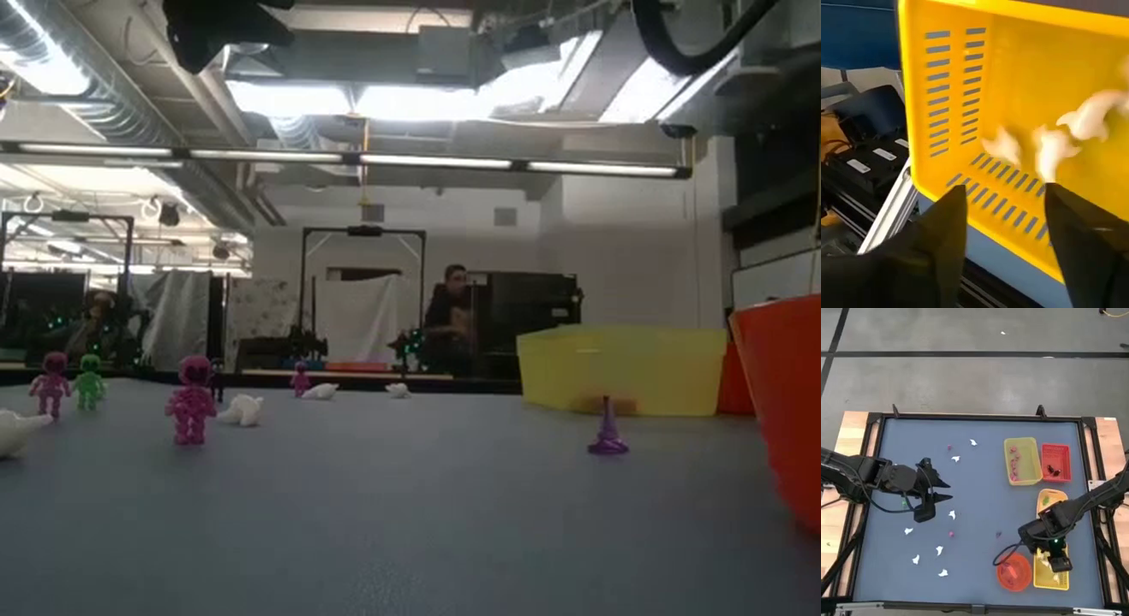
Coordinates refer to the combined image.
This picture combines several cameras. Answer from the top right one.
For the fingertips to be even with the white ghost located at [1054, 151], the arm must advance 5 centimetres.
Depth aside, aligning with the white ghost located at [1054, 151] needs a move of 3 centimetres to the right and 0 centimetres up.
